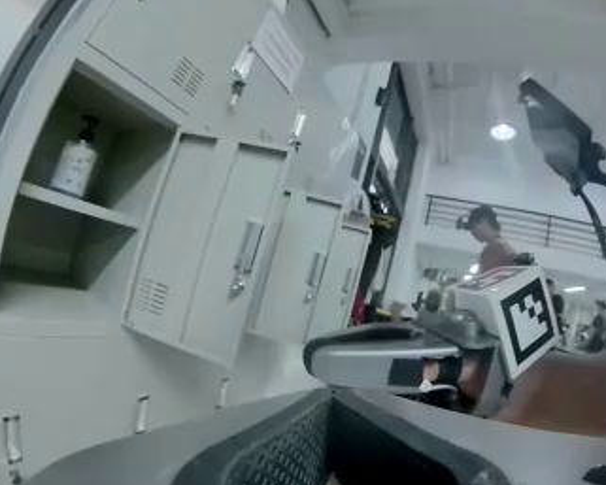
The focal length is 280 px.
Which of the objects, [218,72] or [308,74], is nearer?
[218,72]

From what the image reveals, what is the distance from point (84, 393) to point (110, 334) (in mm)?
140

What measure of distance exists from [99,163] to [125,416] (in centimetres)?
64.9

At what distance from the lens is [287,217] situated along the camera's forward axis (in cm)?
90.6

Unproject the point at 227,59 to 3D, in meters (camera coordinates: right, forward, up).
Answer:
(-0.193, 0.641, 0.458)

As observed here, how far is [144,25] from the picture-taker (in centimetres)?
44.8

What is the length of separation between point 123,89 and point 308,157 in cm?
67.7

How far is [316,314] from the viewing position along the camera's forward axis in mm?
854

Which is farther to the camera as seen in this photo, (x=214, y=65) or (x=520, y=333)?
(x=214, y=65)

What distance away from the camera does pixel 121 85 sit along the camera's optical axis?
45.9cm

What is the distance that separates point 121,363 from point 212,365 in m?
0.291

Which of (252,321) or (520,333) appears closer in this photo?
(520,333)

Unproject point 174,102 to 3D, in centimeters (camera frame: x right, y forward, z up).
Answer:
(-27.9, 56.1, 30.2)

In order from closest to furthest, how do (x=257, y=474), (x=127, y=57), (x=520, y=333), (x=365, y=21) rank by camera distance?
(x=257, y=474), (x=520, y=333), (x=127, y=57), (x=365, y=21)

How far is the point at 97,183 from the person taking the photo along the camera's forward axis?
0.694 m

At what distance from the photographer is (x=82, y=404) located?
470 mm

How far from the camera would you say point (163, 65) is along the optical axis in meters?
0.509

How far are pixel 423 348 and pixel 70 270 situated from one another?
0.940m

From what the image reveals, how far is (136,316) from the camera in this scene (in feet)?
1.904

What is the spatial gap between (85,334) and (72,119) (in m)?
0.497

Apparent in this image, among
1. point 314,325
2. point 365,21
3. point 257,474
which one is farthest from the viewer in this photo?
point 365,21

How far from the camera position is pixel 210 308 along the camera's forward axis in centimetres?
54.5

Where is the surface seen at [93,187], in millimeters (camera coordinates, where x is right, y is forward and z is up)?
(-575, 689, 153)
